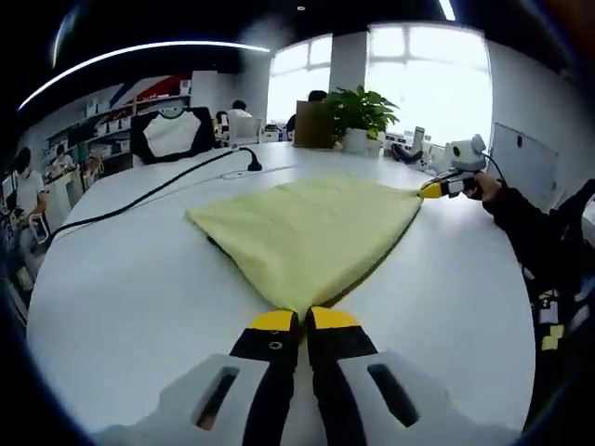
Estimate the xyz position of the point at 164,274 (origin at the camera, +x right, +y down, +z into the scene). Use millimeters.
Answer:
(-129, 49, 141)

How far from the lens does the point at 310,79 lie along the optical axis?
278.5 cm

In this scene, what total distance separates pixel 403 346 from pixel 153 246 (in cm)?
25.5

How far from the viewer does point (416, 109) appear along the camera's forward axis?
6.047 ft

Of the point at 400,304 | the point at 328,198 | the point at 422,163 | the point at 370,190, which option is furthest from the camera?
the point at 422,163

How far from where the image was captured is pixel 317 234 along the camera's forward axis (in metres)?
0.202

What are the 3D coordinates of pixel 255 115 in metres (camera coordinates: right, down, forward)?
(-1.181, -2.539, 4.130)

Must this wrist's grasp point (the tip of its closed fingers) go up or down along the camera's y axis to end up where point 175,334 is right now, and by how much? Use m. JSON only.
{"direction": "down", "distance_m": 0.027}

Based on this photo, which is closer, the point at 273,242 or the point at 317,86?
the point at 273,242

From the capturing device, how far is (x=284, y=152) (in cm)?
76.8

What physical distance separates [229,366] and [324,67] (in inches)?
141.61

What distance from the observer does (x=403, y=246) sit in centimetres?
20.6

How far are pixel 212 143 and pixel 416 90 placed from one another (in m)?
2.398

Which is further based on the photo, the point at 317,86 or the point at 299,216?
the point at 317,86

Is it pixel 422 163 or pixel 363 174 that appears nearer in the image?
pixel 363 174

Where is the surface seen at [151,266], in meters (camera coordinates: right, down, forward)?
(-0.152, 0.045, 0.146)

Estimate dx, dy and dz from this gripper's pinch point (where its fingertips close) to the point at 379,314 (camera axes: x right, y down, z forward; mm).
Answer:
(59, 19, 1)

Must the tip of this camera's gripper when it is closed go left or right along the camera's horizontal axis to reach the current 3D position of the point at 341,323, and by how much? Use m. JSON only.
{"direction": "right", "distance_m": 0.021}

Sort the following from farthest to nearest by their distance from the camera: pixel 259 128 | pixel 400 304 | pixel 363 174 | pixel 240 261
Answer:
pixel 259 128 → pixel 363 174 → pixel 240 261 → pixel 400 304

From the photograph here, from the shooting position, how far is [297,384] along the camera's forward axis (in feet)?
0.260

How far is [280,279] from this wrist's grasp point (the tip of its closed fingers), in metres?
0.021

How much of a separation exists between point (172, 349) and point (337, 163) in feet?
2.132

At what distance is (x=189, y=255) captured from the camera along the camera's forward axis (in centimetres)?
17.1

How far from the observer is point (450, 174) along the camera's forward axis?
1.064 feet

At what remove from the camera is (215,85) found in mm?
3771

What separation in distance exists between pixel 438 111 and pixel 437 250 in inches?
96.46

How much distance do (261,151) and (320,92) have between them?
1109 mm
